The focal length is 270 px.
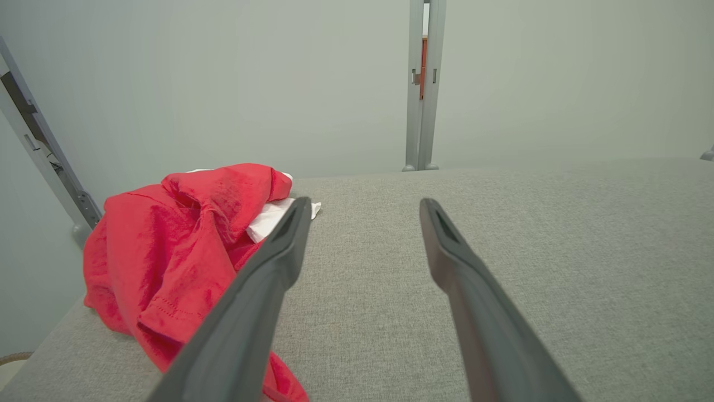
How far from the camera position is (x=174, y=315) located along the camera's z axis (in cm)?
17.4

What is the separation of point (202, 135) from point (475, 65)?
28.35 inches

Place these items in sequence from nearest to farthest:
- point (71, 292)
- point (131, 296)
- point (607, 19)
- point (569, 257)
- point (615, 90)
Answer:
1. point (131, 296)
2. point (569, 257)
3. point (71, 292)
4. point (607, 19)
5. point (615, 90)

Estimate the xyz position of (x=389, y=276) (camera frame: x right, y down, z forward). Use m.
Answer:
(0.033, 0.083, 0.270)

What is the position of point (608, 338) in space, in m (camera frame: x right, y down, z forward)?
(0.200, 0.115, 0.206)

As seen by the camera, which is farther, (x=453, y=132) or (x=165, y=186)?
(x=453, y=132)

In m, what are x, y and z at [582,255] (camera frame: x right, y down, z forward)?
(0.235, 0.065, 0.276)

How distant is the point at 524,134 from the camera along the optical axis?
2.491 ft

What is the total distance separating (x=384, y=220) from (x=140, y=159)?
75.4 cm

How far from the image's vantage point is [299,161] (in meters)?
0.766

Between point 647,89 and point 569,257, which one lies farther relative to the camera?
point 647,89

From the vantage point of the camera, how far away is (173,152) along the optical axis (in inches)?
28.92

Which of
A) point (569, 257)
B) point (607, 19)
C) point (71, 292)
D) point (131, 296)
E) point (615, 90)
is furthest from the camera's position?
point (615, 90)

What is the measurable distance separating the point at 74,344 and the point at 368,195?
0.353m

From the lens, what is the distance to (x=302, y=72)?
0.655 m

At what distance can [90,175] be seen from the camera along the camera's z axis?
75.1 cm

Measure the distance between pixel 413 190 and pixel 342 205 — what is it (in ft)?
0.362

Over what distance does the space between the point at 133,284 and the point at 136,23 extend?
26.46 inches

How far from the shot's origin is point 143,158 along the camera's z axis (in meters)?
0.738

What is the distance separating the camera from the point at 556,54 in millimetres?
659

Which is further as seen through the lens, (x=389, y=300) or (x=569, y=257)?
(x=569, y=257)

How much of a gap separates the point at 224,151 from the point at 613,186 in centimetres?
83.0

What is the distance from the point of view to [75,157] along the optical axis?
2.379 ft
